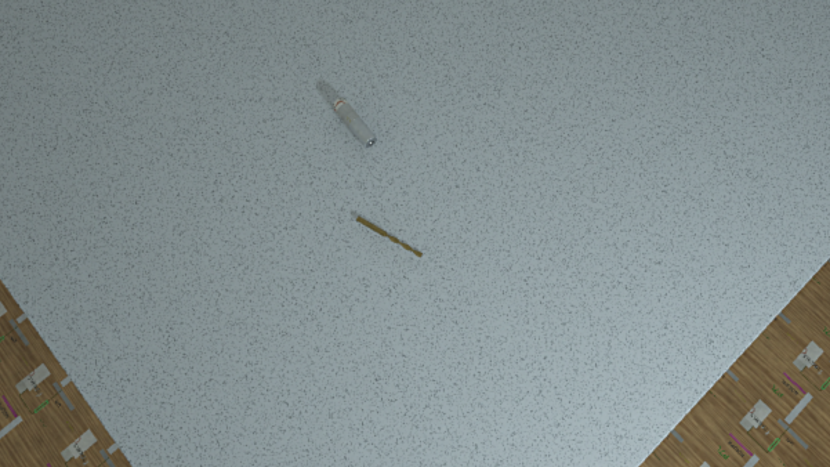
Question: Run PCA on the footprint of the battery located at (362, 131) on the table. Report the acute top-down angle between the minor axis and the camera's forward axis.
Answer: About 52 degrees.

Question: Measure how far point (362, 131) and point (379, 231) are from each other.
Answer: About 11.7 centimetres.

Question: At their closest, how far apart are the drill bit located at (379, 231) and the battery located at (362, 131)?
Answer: About 8.2 centimetres.

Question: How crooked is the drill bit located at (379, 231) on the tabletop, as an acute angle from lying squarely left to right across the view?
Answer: About 31 degrees.

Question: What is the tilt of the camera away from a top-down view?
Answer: About 15 degrees.

